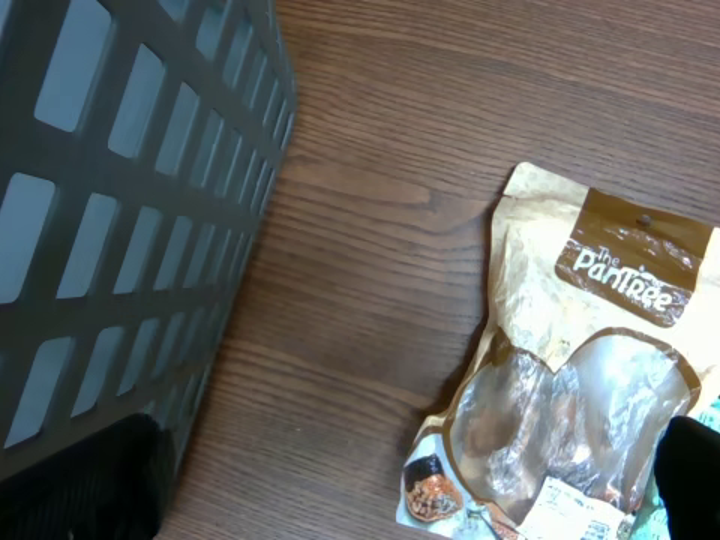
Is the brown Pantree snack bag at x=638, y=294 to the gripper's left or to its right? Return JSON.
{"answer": "right"}

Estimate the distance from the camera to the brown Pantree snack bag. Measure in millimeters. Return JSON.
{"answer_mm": 261}

